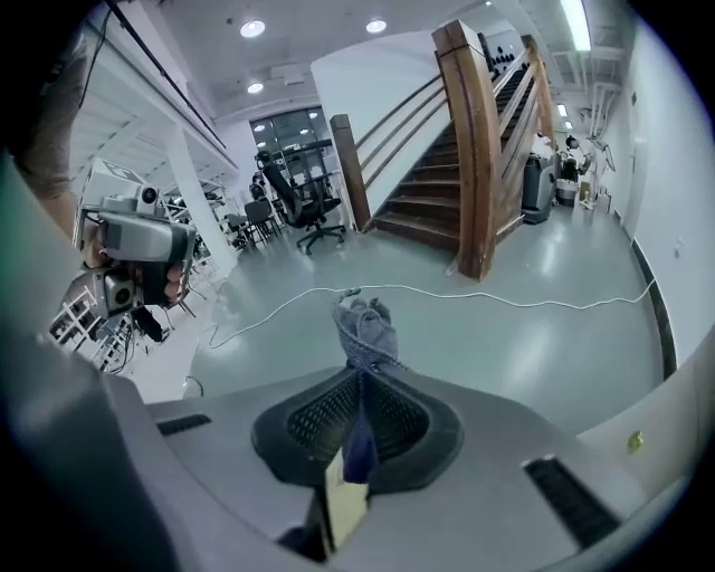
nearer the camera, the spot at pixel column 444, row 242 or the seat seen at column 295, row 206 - The spot at pixel column 444, row 242
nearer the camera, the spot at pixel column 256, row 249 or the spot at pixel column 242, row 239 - The spot at pixel column 256, row 249
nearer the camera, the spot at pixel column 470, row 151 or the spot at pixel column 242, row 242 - The spot at pixel column 470, row 151
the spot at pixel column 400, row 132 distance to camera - 153 centimetres
